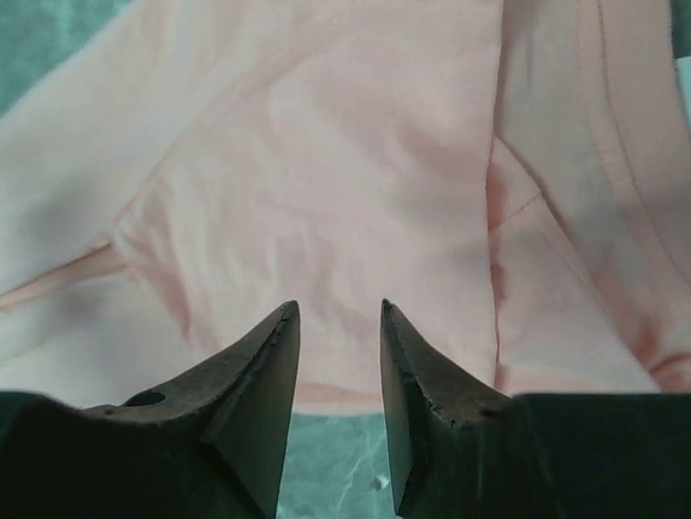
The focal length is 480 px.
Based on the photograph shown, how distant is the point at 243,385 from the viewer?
86 mm

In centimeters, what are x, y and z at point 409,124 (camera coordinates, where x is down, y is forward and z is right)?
(-5.5, 19.3, 2.6)

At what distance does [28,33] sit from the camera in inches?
11.06

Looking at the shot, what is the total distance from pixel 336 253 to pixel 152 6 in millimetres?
154

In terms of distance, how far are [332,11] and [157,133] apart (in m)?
0.120

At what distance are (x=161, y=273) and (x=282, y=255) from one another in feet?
0.299

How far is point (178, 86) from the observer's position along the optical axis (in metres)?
0.241

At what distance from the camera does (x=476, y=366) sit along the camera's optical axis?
0.211m

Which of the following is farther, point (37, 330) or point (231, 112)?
point (37, 330)

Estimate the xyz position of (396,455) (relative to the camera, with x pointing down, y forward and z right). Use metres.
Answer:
(0.042, 0.102, 0.011)

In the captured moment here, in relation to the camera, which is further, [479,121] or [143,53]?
[143,53]

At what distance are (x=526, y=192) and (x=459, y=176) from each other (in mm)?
27

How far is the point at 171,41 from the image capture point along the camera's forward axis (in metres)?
0.235

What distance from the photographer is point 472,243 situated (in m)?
0.195

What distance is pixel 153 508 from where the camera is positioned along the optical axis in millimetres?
56

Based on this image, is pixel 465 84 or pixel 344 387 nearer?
pixel 465 84

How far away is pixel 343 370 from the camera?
0.803 ft

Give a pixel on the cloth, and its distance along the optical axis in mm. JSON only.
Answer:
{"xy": [346, 151], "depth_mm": 210}
